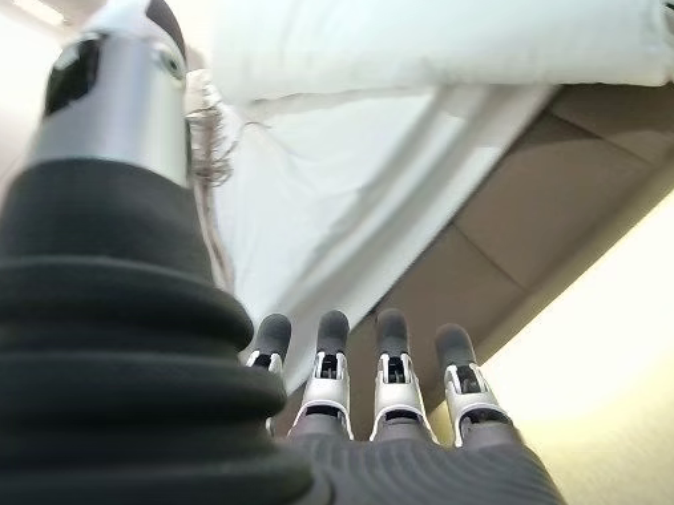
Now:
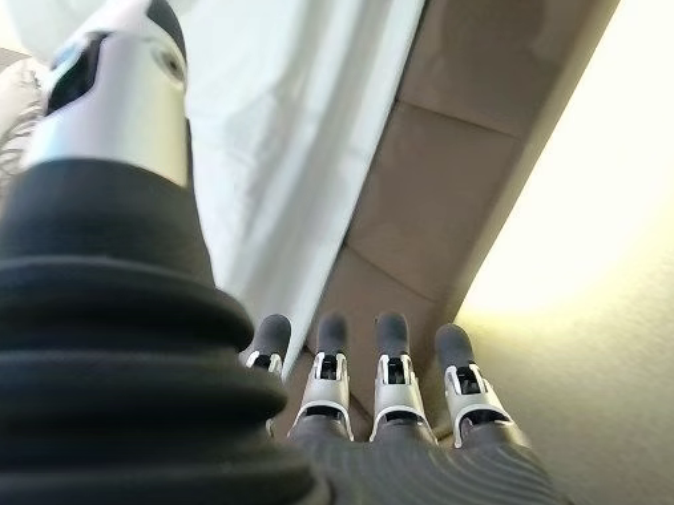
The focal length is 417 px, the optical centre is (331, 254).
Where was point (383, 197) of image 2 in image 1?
[413, 289]
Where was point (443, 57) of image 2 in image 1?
[491, 208]
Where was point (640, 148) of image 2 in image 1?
[638, 334]
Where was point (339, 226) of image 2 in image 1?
[374, 297]
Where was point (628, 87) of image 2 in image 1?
[646, 281]
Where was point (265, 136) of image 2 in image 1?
[341, 217]
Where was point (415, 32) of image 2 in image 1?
[479, 182]
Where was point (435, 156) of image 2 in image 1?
[460, 276]
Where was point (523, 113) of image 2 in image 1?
[532, 273]
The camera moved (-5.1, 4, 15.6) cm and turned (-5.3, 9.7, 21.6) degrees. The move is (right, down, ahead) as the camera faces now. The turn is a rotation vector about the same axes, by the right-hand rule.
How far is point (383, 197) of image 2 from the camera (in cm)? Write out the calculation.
In image 1: (413, 289)
Lens distortion: small
Without the rotation = (413, 289) rotated by (5.3, -9.7, -21.6) degrees = (343, 232)
Shift in x = 343 - 383 = -40 px
Pixels from centre = 343 - 331 = 12 px
Depth = (focal length · move right - pixels from centre · move ahead) / shift = (417 · (-5.1) - 12 · 15.6) / (-40) = (-2126.7 - 187.2) / (-40) = -2313.9 / (-40) = 57.8 cm
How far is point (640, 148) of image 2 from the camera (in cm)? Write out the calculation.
In image 1: (638, 334)
Lens distortion: too large to triangulate
Depth by eye ≈ 55.2 cm
